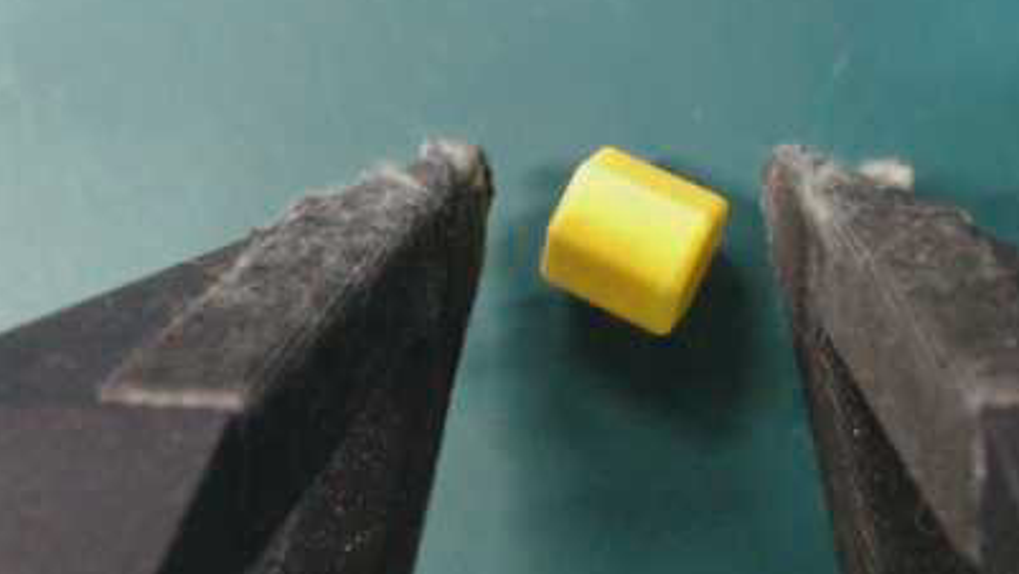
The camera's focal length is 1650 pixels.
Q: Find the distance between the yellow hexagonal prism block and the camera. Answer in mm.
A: 162 mm
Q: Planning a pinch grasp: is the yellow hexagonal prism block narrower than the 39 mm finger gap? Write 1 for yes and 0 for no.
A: 1
